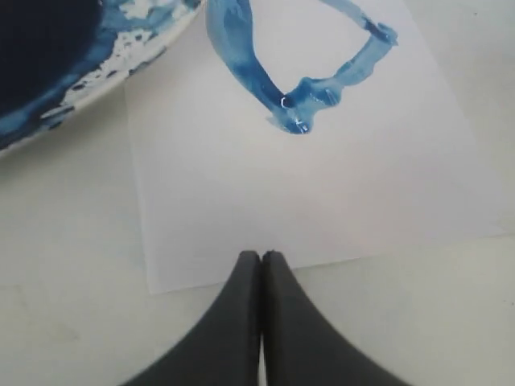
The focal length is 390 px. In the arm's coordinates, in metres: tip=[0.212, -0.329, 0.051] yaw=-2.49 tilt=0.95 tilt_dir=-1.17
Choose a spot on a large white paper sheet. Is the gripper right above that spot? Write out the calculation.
Large white paper sheet: pixel (322, 209)
Spot straight below the gripper: (227, 307)
Gap right in the picture ≈ 0.044 m
Gap up in the picture ≈ 0.048 m
Picture right, in the arm's axes = (cos(yaw), sin(yaw)) = (cos(-2.49), sin(-2.49)) = (-0.795, -0.606)
Picture up, in the arm's axes = (-sin(yaw), cos(yaw)) = (0.606, -0.795)
Move = gap right × picture right + gap up × picture up = 0.044 × (-0.795, -0.606) + 0.048 × (0.606, -0.795) = (-0.006, -0.065) m
Goal = tip + move = (0.212, -0.329) + (-0.006, -0.065) = (0.206, -0.394) m
Length of the move = √((-0.006)² + (-0.065)²) = 0.065 m
Lined up (within 0.02 m)? 0.065 ≥ 0.02, so no
